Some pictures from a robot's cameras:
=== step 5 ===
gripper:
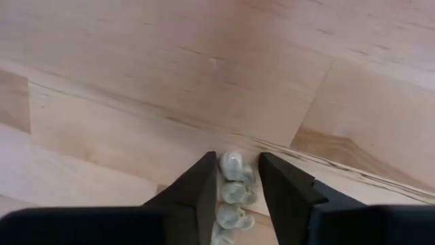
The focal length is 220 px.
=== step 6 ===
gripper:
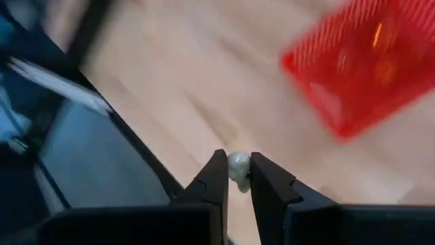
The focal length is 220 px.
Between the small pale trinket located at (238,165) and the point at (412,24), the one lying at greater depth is the point at (412,24).
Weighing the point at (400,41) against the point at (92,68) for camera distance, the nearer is the point at (400,41).
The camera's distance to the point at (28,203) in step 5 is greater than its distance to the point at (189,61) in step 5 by 0.045 m.
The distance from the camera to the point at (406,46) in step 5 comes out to 0.080 m.
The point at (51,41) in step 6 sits 0.517 m from the camera.
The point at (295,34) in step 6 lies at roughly 0.285 m from the camera.
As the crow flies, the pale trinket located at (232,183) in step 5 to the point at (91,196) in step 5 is 0.084 m.
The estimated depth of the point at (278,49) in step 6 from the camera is 0.293 m.
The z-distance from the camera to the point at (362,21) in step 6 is 0.240 m.
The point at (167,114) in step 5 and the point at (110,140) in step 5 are 0.034 m apart.
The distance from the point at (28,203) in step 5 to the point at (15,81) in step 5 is 0.081 m.
